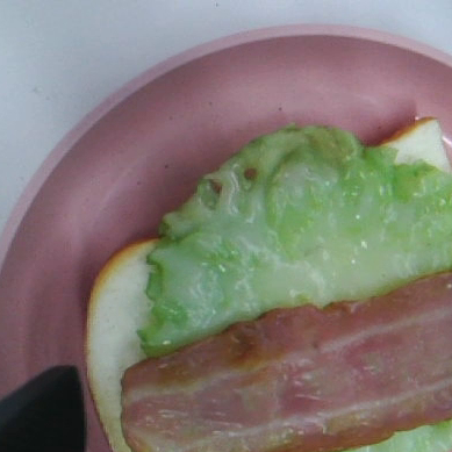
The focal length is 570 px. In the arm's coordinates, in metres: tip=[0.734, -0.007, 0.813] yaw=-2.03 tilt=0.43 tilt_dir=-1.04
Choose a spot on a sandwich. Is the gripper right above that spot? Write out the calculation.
Sandwich: pixel (292, 348)
Where the gripper would land: (241, 362)
Error right in the image ≈ 0.016 m
Error up in the image ≈ 0.002 m
Image right, in the arm's axes = (cos(yaw), sin(yaw)) = (cos(-2.03), sin(-2.03)) = (-0.443, -0.896)
Image up, in the arm's axes = (-sin(yaw), cos(yaw)) = (0.896, -0.443)
Move = error right · image right + error up · image up = 0.016 · (-0.443, -0.896) + 0.002 · (0.896, -0.443) = (-0.005, -0.015) m
Target = tip + move = (0.734, -0.007) + (-0.005, -0.015) = (0.729, -0.022) m
Length of the move = √((-0.005)² + (-0.015)²) = 0.016 m
Lined up (within 0.02 m)? 0.016 < 0.02, so yes
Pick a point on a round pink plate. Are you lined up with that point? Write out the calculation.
Round pink plate: pixel (135, 157)
Where the gripper would land: (241, 362)
Error right in the image ≈ -0.031 m
Error up in the image ≈ 0.060 m
Image right, in the arm's axes = (cos(yaw), sin(yaw)) = (cos(-2.03), sin(-2.03)) = (-0.443, -0.896)
Image up, in the arm's axes = (-sin(yaw), cos(yaw)) = (0.896, -0.443)
Move = error right · image right + error up · image up = -0.031 · (-0.443, -0.896) + 0.060 · (0.896, -0.443) = (0.067, 0.001) m
Target = tip + move = (0.734, -0.007) + (0.067, 0.001) = (0.801, -0.006) m
Length of the move = √(0.067² + 0.001²) = 0.067 m
Lined up (within 0.02 m)? 0.067 ≥ 0.02, so no
